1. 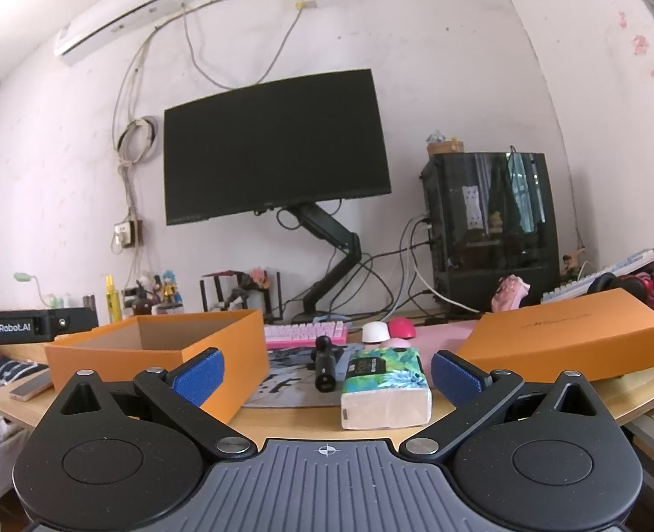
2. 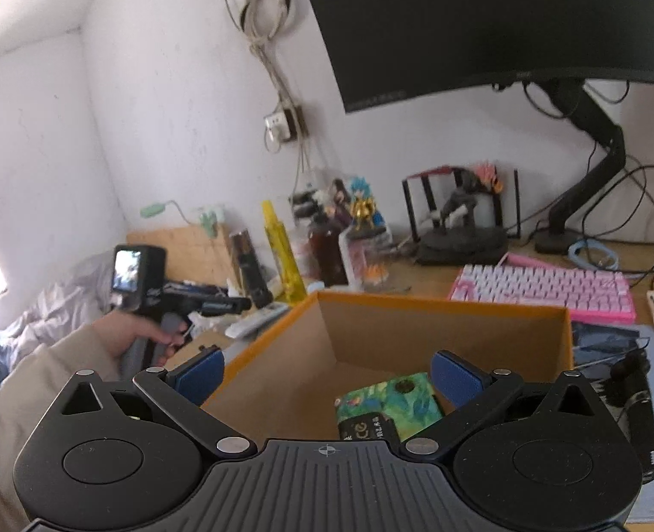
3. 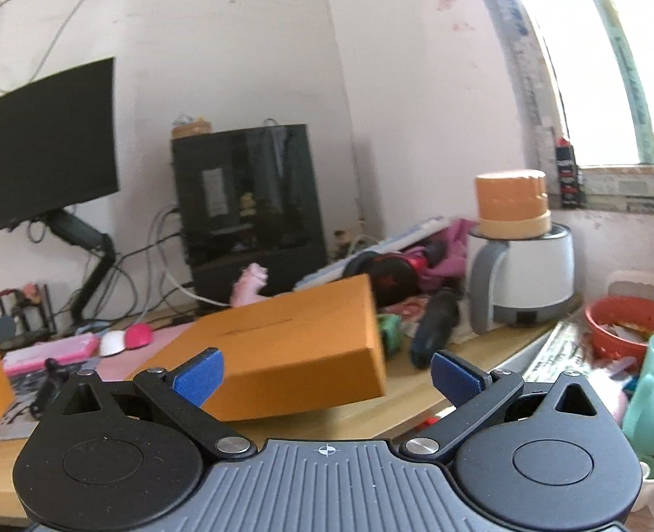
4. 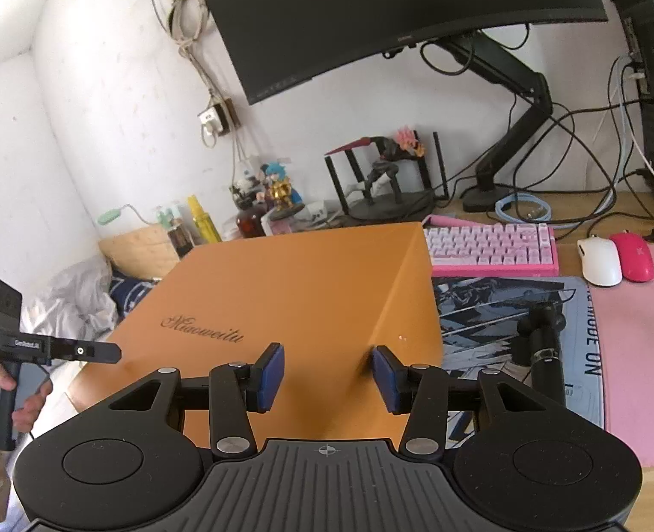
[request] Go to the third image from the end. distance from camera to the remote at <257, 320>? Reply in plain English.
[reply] Looks like 0.566 m.
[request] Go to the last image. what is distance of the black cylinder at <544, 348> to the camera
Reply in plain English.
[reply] Close to 0.231 m.
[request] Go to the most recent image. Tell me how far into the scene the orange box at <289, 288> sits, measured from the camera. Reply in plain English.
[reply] Around 0.204 m.
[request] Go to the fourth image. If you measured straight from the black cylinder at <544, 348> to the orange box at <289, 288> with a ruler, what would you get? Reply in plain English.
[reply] Best guess: 0.226 m.
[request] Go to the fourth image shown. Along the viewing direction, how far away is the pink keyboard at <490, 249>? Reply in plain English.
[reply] It's about 0.410 m away.
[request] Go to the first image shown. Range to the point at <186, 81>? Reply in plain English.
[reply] Somewhere near 1.012 m.
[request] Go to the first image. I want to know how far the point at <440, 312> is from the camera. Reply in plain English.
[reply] Roughly 0.845 m.
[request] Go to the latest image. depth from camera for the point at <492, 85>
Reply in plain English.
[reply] That's 0.490 m.
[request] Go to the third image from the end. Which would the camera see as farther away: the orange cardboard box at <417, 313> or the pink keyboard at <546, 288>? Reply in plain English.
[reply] The pink keyboard is further away.
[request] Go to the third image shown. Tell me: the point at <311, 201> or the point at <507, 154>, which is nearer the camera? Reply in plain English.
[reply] Going with the point at <507, 154>.
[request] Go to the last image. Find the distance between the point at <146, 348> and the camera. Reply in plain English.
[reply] About 0.204 m from the camera.
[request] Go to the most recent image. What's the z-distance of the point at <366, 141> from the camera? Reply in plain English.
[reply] 0.649 m or so.
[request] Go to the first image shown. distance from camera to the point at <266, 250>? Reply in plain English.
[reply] The camera is 1.002 m from the point at <266, 250>.
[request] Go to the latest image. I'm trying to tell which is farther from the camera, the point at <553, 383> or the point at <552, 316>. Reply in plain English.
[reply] That's the point at <552, 316>.
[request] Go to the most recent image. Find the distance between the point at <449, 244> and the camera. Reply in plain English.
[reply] 0.455 m from the camera.
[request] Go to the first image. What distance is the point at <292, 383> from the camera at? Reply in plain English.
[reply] Around 0.469 m.
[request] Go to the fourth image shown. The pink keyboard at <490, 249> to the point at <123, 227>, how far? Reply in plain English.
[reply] Approximately 1.954 m.
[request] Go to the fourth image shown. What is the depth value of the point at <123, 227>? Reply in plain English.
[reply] Close to 1.678 m.
